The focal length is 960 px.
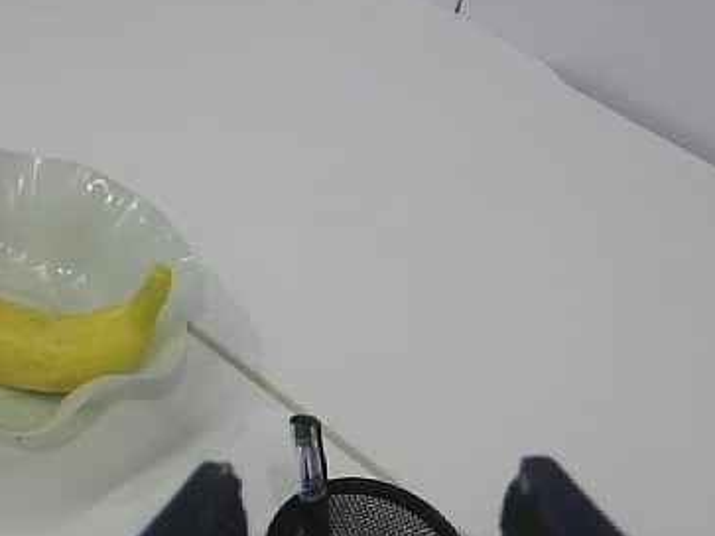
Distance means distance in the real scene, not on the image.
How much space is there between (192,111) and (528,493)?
2.341 feet

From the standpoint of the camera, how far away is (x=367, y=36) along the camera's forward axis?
3.238 feet

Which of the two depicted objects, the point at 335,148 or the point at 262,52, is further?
the point at 262,52

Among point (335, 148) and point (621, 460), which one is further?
point (335, 148)

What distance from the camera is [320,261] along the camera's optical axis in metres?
0.675

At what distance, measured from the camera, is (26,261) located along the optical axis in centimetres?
58.4

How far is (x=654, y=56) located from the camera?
973mm

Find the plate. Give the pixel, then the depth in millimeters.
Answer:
(99, 233), 585 millimeters

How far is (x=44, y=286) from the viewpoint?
0.574 m

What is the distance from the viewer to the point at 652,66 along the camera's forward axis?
3.202 ft

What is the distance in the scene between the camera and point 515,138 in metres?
0.890

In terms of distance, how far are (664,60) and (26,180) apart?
2.133ft

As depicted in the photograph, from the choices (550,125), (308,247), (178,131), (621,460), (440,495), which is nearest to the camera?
(440,495)

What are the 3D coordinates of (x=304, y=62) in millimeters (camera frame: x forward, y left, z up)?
(905, 49, 191)

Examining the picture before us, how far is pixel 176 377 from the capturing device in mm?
553

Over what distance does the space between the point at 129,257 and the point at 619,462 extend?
32.1cm

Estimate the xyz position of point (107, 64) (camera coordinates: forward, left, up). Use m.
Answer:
(0.811, 0.207, 0.169)

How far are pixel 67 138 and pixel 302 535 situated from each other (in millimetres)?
431
